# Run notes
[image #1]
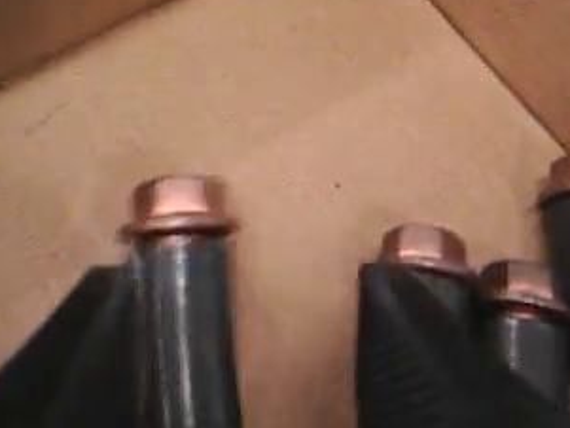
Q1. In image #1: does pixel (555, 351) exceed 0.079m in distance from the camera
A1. yes

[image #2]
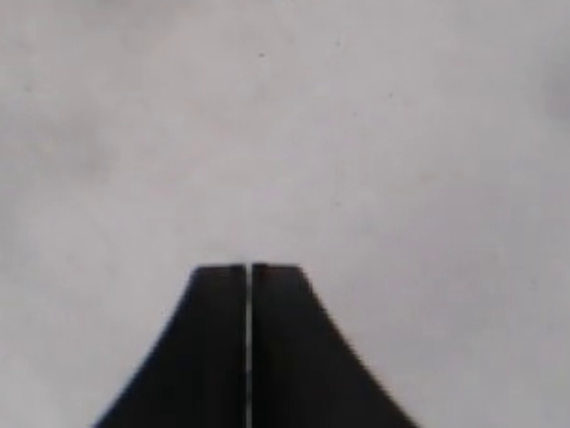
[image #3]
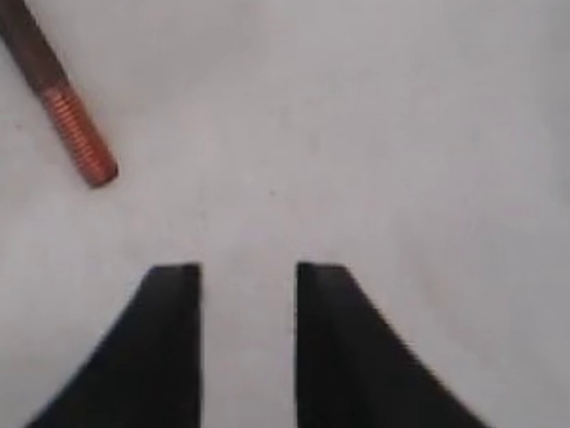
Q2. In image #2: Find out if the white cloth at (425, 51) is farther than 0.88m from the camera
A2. no

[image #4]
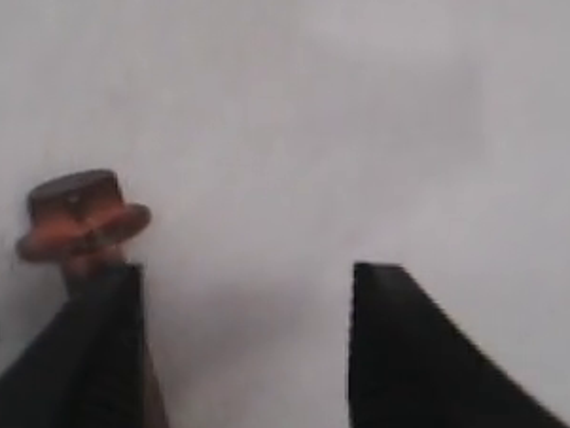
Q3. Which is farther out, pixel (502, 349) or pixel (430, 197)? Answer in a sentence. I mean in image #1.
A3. Checking pixel (502, 349) against pixel (430, 197), the farther from the camera turns out to be pixel (430, 197).

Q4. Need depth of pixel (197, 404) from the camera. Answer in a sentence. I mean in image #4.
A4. Pixel (197, 404) appears at a camera distance of 0.161m.

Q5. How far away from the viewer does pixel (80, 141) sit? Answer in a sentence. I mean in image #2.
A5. The photo places pixel (80, 141) at a depth of 0.333m.

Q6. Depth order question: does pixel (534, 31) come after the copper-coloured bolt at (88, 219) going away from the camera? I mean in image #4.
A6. yes

